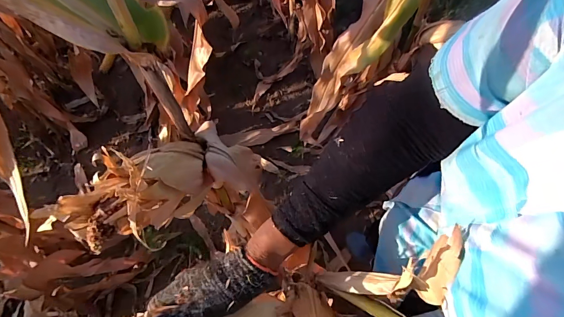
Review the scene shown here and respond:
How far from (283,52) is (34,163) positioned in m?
1.392

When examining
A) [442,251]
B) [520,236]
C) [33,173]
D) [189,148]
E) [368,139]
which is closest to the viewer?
[520,236]

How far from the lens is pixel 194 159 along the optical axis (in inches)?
18.50

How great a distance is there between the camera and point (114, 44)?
331 millimetres

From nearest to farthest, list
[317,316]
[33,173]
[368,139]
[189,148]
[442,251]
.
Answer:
[442,251]
[368,139]
[317,316]
[189,148]
[33,173]

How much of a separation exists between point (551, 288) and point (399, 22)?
828mm

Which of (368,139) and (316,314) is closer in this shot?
(368,139)

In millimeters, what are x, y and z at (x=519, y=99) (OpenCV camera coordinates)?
(167, -41, 231)

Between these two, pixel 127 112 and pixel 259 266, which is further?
pixel 127 112

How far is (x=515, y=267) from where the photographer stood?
22.7 centimetres

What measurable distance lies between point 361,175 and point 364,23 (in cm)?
87.0

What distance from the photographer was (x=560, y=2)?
0.196 m

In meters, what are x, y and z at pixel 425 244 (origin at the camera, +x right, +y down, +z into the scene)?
(0.164, 0.098, 0.374)

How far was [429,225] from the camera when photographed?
385 millimetres

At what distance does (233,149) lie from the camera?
55.2 centimetres

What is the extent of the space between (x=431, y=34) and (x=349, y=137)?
2.451 ft

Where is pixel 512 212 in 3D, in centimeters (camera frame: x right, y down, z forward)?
(16.9, 4.0, 24.1)

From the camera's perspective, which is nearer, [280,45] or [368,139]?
[368,139]

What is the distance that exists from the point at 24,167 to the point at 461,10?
2.329m

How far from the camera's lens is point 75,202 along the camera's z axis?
32.9cm

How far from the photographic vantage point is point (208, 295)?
0.325 m

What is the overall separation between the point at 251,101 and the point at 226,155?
122.7 cm

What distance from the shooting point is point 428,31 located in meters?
0.910
